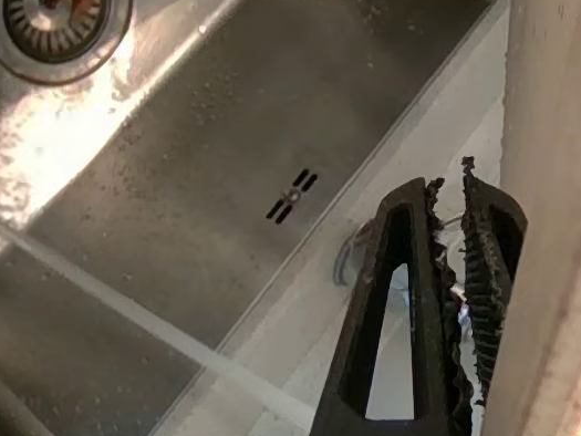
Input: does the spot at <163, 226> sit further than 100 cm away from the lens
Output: nope
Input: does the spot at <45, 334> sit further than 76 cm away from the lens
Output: nope
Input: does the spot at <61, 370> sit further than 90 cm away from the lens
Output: nope
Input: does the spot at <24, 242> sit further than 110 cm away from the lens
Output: nope
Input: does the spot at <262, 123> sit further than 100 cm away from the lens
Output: nope
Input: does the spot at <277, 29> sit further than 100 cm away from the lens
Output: nope
